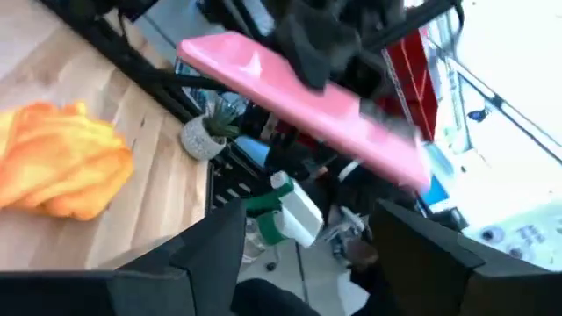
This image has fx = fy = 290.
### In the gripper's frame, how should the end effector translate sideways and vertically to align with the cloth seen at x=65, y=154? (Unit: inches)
10.1 inches to the left; 1.8 inches down.

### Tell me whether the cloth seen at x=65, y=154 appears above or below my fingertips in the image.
Above.

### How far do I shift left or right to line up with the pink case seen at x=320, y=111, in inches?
0.4 inches to the right.

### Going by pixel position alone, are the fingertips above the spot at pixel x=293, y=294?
Yes.

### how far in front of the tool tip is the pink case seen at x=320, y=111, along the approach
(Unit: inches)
2.4 inches.

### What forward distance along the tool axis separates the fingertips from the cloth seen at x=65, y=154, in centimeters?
20.4 centimeters.

